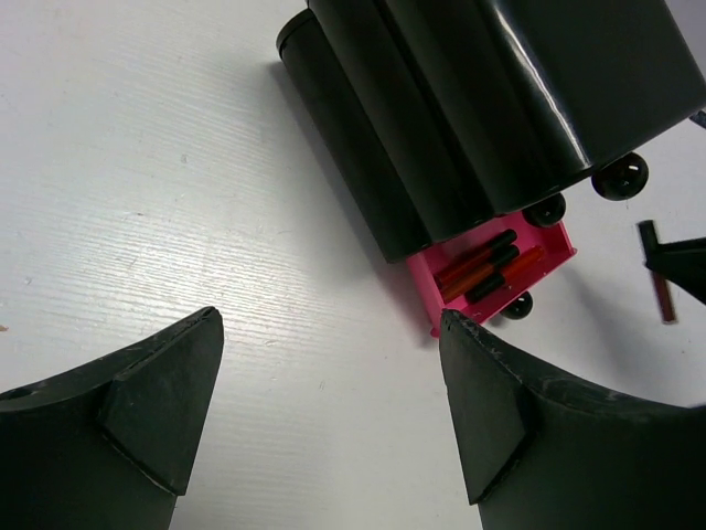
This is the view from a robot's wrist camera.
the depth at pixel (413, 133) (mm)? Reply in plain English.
In this image, the depth of pixel (413, 133) is roughly 263 millimetres.

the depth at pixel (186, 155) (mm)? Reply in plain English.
In this image, the depth of pixel (186, 155) is roughly 308 millimetres.

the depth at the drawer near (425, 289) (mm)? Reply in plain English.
In this image, the depth of the drawer near (425, 289) is roughly 337 millimetres.

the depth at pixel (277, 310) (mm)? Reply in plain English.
In this image, the depth of pixel (277, 310) is roughly 312 millimetres.

